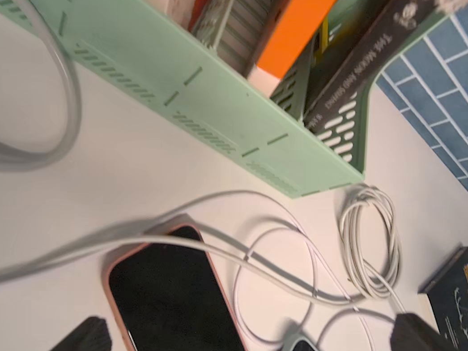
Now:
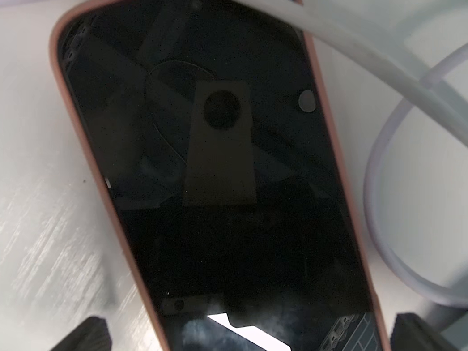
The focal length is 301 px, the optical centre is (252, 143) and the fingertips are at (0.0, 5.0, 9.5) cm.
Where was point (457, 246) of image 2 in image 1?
[272, 320]
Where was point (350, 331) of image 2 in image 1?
out of view
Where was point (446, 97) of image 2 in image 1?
[255, 258]
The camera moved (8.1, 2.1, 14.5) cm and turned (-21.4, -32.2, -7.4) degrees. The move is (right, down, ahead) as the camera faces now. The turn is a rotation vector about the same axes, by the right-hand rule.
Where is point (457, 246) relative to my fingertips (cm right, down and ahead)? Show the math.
Match in image 1: (272, 320)
Lens distortion: small, but non-square pixels can throw off triangulation
Depth ≈ 11.5 cm
Right of the camera ≈ 7.9 cm
Down from the camera ≈ 3.7 cm
From the fingertips = (right, down, depth) - fingertips = (7.9, 3.7, 11.5) - (0.0, 5.0, 9.5) = (7.9, -1.3, 2.0) cm
If I closed now, would that point be between the fingertips? no
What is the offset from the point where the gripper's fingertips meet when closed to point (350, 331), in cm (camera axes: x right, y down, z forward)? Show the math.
Match in image 1: out of view, so can't triangulate
Depth ≈ 10.9 cm
Right of the camera ≈ 3.6 cm
Down from the camera ≈ 6.4 cm
From the fingertips = (right, down, depth) - fingertips = (3.6, 6.4, 10.9) - (0.0, 5.0, 9.5) = (3.6, 1.4, 1.4) cm
If I closed now, would that point be between the fingertips? no
